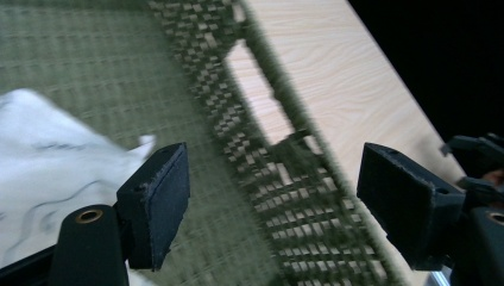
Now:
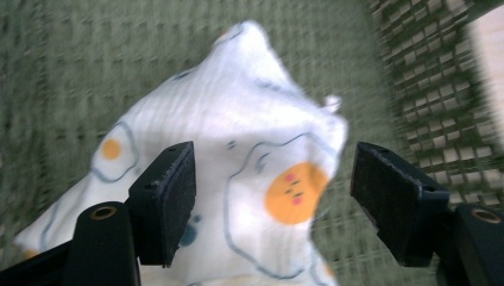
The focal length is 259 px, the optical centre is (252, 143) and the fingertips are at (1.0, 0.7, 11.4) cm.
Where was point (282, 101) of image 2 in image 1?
[64, 158]
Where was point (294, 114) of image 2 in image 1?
[78, 167]
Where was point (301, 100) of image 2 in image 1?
[97, 150]
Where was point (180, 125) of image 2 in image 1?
out of view
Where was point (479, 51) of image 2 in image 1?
[236, 78]
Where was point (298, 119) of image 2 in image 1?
[84, 170]
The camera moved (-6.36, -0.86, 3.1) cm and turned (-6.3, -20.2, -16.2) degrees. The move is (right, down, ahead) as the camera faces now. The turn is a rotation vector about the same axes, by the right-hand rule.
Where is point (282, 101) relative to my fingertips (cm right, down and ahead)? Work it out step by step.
Match in image 1: (64, 158)
Lens distortion: small
Without the rotation = (64, 158) rotated by (6.3, 20.2, 16.2) degrees = (183, 96)
Disparity in x = 183 - 282 = -99 px
Pixels from centre = 183 - 252 = -69 px
Depth = (focal length * move right - pixels from centre * move ahead) / disparity = (259 * (-6.36) - (-69) * 3.1) / (-99) = (-1647.24 - (-213.9)) / (-99) = -1433.34 / (-99) = 14.5 cm
Right of the camera = (x - centre x) * depth / focal length = (282 - 252) * 14.5 / 259 = 1.7 cm
Down from the camera = (y - centre y) * depth / focal length = (101 - 143) * 14.5 / 259 = -2.4 cm
From the fingertips = (right, down, depth) - fingertips = (1.7, -2.4, 14.5) - (1.0, 0.7, 11.4) = (0.7, -3.1, 3.1) cm
Between the fingers? no
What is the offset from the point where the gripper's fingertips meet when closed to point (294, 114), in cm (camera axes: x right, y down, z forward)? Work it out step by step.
Match in image 1: (78, 167)
Lens distortion: small
Without the rotation = (78, 167) rotated by (6.3, 20.2, 16.2) degrees = (191, 106)
Disparity in x = 191 - 294 = -103 px
Pixels from centre = 191 - 252 = -61 px
Depth = (focal length * move right - pixels from centre * move ahead) / disparity = (259 * (-6.36) - (-61) * 3.1) / (-103) = (-1647.24 - (-189.1)) / (-103) = -1458.14 / (-103) = 14.2 cm
Right of the camera = (x - centre x) * depth / focal length = (294 - 252) * 14.2 / 259 = 2.3 cm
Down from the camera = (y - centre y) * depth / focal length = (114 - 143) * 14.2 / 259 = -1.6 cm
From the fingertips = (right, down, depth) - fingertips = (2.3, -1.6, 14.2) - (1.0, 0.7, 11.4) = (1.3, -2.3, 2.8) cm
Between the fingers? no
